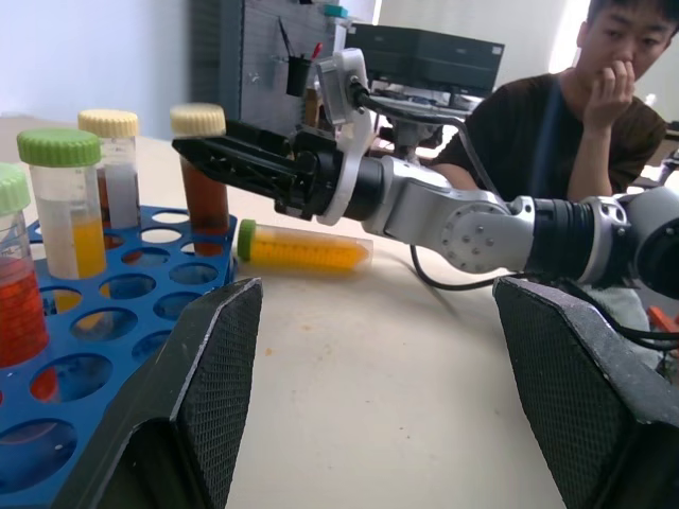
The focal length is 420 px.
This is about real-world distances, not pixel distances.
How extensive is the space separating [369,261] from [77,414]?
10.98 inches

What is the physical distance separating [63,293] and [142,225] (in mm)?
92

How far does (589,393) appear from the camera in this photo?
65mm

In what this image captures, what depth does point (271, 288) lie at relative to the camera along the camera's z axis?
32.9 cm

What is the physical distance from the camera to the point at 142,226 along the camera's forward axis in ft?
0.974

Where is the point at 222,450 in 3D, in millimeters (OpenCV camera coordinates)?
(-20, 34, 72)

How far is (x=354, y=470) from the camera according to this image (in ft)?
0.645

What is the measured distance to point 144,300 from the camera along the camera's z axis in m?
0.217

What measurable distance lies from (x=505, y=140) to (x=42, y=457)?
38.32 inches

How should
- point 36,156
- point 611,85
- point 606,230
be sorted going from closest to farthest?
1. point 36,156
2. point 606,230
3. point 611,85

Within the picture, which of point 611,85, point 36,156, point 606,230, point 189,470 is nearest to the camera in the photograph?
point 189,470

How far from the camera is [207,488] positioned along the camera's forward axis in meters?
0.064

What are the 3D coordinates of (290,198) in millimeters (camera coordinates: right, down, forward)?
(-35, -38, 291)

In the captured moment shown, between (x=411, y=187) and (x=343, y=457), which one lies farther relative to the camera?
(x=411, y=187)

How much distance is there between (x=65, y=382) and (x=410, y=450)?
0.163 meters

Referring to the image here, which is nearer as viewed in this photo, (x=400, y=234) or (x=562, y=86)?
(x=400, y=234)

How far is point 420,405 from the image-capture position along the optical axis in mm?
240

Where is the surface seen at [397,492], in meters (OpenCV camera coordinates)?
(0.026, 0.109, 0.189)

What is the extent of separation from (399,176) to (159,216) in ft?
0.642

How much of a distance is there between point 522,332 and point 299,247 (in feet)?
0.934

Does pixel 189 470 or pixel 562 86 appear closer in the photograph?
pixel 189 470

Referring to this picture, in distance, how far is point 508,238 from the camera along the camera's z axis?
0.301m

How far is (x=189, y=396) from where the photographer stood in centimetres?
6.1
